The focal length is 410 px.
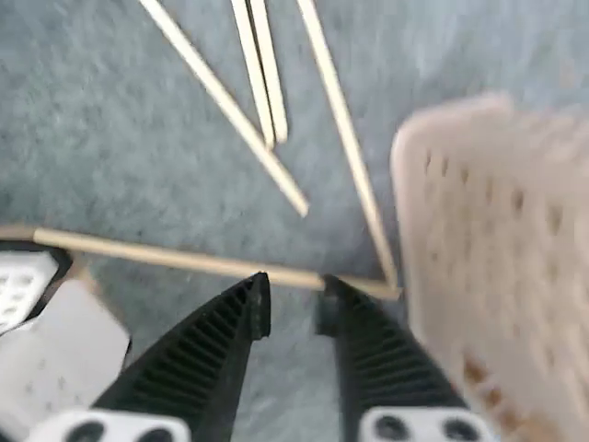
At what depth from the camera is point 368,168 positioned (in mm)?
218

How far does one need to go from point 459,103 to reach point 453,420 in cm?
17.7

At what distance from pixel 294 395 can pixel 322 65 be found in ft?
0.636

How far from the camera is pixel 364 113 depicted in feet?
0.681

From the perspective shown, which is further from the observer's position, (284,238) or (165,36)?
(284,238)

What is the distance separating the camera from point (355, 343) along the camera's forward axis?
0.341 ft

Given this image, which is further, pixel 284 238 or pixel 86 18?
pixel 284 238

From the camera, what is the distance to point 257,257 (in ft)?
0.735

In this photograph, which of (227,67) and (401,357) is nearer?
(401,357)

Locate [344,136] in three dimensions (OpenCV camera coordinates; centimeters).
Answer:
(2.2, -4.3, 20.9)

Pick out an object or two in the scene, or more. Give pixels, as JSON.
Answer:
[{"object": "basket wall", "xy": [497, 248]}]

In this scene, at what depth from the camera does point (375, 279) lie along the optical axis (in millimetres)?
242

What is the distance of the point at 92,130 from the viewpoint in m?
0.189

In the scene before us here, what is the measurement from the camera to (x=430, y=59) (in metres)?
0.204

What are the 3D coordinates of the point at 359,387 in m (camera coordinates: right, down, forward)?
(0.012, 0.035, 0.089)

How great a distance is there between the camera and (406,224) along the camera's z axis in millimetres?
229

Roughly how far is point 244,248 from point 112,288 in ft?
0.232

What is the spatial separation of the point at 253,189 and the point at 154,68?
0.071 meters
